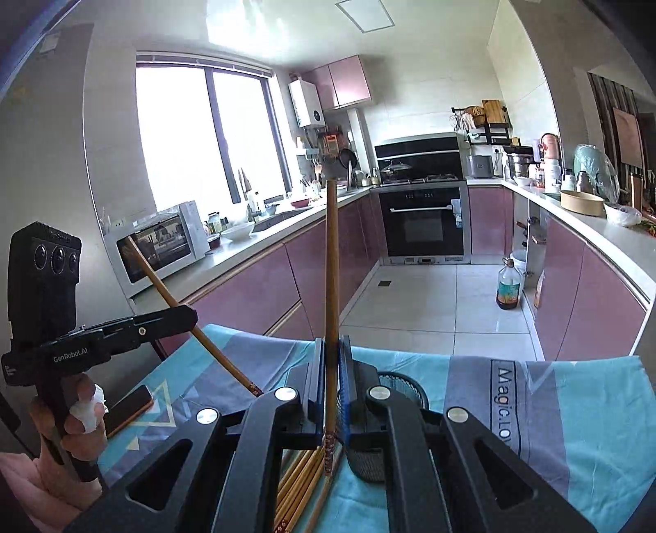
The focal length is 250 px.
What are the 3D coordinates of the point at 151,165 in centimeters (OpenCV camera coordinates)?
(-103.3, -69.4, 107.1)

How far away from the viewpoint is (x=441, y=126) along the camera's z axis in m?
2.024

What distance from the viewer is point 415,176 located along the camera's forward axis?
7.116 ft

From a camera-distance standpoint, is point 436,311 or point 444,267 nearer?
point 436,311

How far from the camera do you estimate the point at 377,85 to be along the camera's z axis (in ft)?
6.766

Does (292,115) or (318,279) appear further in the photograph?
(292,115)

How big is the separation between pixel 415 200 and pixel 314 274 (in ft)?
4.155

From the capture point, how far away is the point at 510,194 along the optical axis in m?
1.496

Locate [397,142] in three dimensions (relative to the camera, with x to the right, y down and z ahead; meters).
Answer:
(0.690, -1.458, 2.230)

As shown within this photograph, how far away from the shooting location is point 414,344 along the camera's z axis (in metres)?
1.405

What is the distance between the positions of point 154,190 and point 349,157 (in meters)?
2.053

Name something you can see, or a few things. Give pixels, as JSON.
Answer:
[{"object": "black mesh holder", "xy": [404, 386]}]

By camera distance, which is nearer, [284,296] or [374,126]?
[284,296]

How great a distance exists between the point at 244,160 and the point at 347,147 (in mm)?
1276

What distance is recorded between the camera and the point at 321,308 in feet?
4.866

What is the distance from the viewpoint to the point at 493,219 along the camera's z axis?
179.8 centimetres

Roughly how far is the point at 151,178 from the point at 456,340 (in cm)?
201.6

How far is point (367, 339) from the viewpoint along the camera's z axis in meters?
1.543
